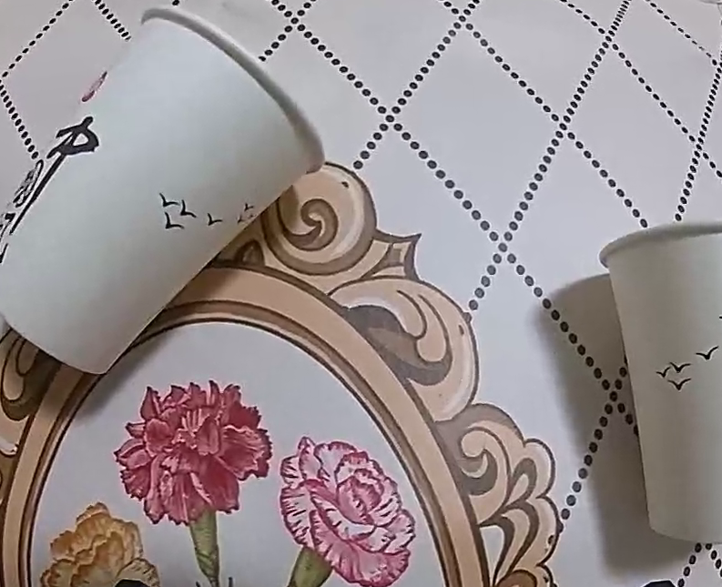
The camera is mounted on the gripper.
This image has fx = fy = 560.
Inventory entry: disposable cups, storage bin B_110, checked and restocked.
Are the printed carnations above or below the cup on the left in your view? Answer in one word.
Below
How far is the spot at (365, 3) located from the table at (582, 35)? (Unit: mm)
I'd say 96 mm.
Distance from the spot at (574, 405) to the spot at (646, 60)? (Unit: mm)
approx 170 mm
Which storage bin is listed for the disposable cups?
Bin B_110
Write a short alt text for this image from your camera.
Two white cups with small bird prints on a patterned floral surface.
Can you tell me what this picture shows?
It shows two pale cups lying on a white covering printed with dotted diamond lines, an ornate oval frame and colorful flowers.
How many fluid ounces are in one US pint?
16 fluid ounces
